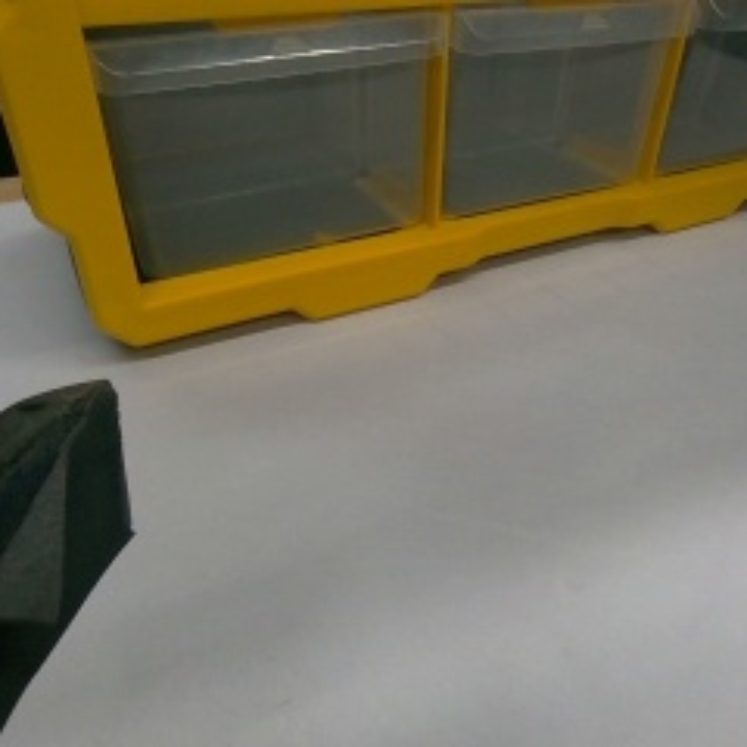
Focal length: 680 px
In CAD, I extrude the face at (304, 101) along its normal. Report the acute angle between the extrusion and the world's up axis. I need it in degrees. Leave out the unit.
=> 82
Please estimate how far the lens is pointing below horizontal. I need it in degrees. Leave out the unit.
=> 36
